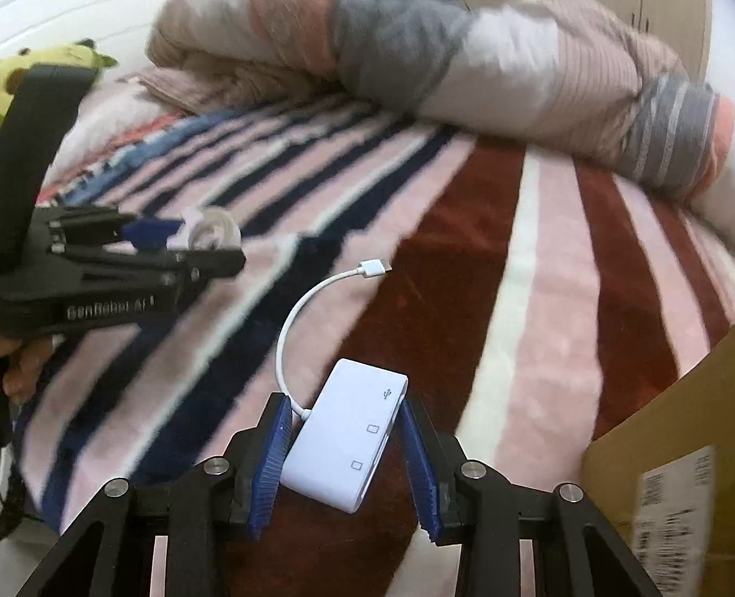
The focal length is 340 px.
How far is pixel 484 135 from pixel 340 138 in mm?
226

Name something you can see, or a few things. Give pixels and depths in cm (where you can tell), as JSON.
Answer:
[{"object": "green plush toy", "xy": [4, 85]}, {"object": "cardboard box", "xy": [694, 439]}, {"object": "white adapter hub", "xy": [347, 433], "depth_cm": 10.5}, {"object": "thin white cable", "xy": [279, 353]}]

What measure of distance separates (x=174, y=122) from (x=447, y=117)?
48.0cm

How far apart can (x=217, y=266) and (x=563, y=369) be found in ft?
0.666

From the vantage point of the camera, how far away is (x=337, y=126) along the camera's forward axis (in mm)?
459

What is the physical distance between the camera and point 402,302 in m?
0.209

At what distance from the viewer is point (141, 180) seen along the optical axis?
1.135 feet

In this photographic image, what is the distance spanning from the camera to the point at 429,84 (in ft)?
1.313

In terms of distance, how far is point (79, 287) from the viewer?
3.55 inches

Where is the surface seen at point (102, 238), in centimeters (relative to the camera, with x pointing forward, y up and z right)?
(15.7, 3.9, -15.8)

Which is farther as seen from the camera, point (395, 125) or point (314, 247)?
point (395, 125)

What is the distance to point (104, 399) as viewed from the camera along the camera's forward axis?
0.157 meters

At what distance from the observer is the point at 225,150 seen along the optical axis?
39.1 centimetres

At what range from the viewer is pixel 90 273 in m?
0.100

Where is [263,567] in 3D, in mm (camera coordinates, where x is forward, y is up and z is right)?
(107, -116, -43)

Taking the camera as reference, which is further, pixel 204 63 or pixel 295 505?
pixel 204 63

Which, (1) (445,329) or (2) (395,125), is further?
(2) (395,125)

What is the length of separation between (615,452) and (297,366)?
0.549 feet
